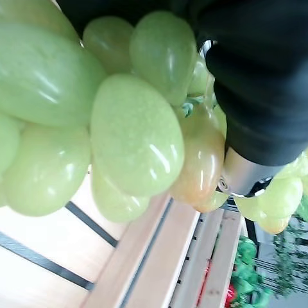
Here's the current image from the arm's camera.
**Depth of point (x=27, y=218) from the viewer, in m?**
Depth: 0.257 meters.

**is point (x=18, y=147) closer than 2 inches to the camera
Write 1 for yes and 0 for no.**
0

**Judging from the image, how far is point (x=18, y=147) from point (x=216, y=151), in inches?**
They're about 2.9 inches apart.

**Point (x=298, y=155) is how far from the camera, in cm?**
It's roughly 6.6 centimeters from the lens.

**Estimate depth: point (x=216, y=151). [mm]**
83 millimeters.

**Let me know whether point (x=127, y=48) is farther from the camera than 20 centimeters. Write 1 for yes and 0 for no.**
0

